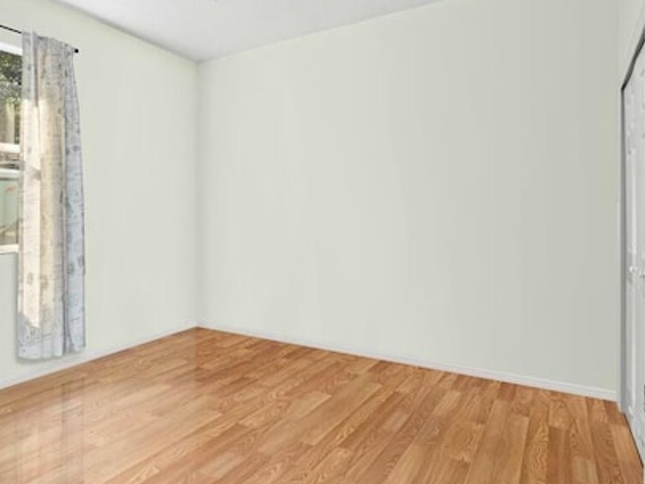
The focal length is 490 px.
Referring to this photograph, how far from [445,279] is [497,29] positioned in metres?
1.77

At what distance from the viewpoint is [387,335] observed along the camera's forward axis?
3.89 m

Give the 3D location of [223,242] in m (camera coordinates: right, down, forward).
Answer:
(-0.98, 0.00, 4.74)

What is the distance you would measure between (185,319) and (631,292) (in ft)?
12.0

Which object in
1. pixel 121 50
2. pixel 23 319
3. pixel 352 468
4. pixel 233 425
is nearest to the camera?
pixel 352 468

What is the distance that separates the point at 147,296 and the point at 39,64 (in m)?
2.08

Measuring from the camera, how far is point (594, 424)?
276cm

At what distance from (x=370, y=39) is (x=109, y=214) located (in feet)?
8.37

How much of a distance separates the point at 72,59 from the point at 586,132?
3.56 m

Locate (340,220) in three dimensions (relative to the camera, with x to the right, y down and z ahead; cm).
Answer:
(14, -19, 410)

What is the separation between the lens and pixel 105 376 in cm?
343

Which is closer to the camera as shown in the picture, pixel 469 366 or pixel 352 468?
pixel 352 468

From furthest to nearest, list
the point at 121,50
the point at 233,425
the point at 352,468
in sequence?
the point at 121,50, the point at 233,425, the point at 352,468

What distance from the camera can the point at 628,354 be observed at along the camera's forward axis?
279 cm

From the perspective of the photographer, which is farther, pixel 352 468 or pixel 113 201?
pixel 113 201

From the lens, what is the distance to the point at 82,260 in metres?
3.57

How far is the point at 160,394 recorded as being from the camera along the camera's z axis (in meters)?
3.11

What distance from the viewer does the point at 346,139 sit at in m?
4.02

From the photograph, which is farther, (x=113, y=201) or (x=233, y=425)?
(x=113, y=201)

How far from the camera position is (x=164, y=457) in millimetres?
2294

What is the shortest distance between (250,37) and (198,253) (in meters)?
2.14

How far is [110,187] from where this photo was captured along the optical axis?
12.9 feet

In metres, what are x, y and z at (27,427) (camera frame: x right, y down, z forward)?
(-1.60, 1.00, 2.59)
